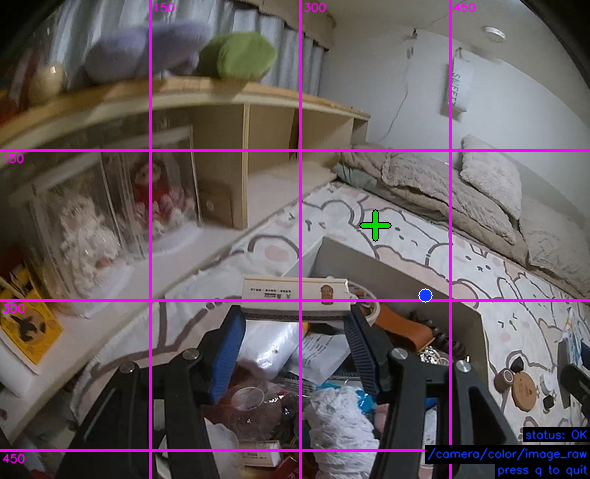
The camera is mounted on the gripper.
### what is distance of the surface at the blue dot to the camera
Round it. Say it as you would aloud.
twenty-six centimetres

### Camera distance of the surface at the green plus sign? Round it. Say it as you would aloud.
sixty-two centimetres

